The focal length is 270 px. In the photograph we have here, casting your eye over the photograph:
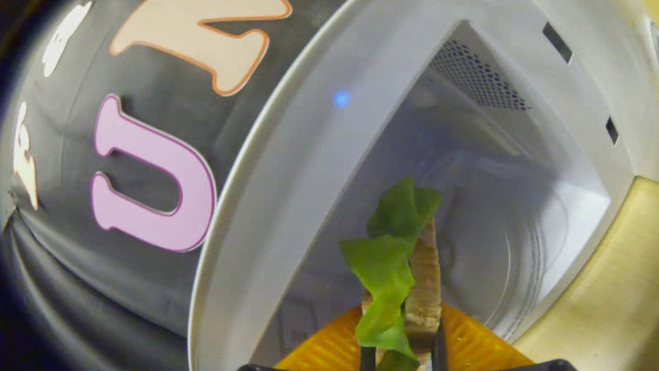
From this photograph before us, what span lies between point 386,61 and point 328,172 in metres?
0.04

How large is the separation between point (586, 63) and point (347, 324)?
0.613ft

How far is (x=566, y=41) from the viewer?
6.9 cm

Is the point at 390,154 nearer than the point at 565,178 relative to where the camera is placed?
No

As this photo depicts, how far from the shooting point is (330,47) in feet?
0.21

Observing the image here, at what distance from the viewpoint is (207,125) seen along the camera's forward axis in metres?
0.39

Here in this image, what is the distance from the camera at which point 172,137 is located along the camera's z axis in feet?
1.26

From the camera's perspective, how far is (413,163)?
0.32 metres

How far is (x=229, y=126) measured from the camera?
1.310 ft

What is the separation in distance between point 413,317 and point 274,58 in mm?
416

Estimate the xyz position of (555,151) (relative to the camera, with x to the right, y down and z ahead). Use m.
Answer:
(0.146, -0.028, 0.129)

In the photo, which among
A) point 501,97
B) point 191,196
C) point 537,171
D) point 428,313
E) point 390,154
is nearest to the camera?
point 428,313

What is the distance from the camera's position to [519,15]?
66 mm

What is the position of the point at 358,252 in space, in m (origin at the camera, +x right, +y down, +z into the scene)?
(0.011, 0.032, 0.109)

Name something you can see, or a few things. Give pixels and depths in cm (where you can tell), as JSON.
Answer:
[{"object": "glass turntable", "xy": [531, 254]}, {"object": "microwave", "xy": [331, 161], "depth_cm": 7.6}, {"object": "perforated vent", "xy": [481, 78], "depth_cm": 11.2}, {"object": "food", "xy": [402, 278], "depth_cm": 10.1}]

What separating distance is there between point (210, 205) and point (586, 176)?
466mm

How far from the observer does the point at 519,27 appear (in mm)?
69

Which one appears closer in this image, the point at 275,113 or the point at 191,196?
the point at 275,113
